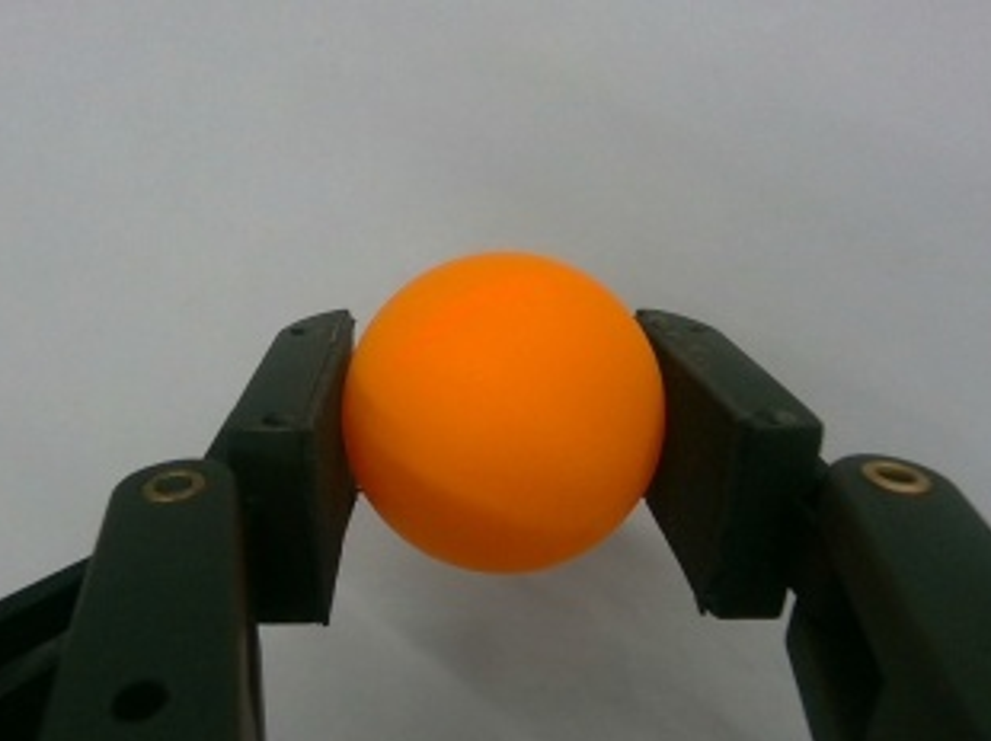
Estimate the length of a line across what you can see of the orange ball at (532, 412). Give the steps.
Actual size ≈ 3.9 cm
Endpoints: (343, 412), (663, 412)
Size in pixels = 663 - 343 = 320 px
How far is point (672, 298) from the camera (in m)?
0.14
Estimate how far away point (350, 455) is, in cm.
8.9
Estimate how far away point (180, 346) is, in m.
0.16
